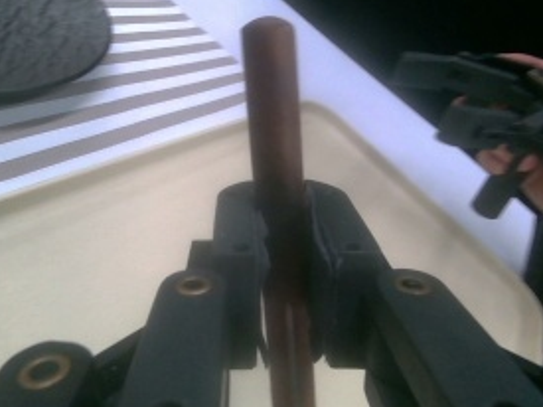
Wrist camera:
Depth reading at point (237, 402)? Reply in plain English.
Looks like 0.187 metres.

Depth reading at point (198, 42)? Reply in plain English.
Looks like 0.390 metres.

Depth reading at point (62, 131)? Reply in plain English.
Looks like 0.233 metres.

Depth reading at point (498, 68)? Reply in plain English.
Looks like 0.325 metres.

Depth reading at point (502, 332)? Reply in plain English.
Looks like 0.324 metres.

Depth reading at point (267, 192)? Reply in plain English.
Looks like 0.078 metres.

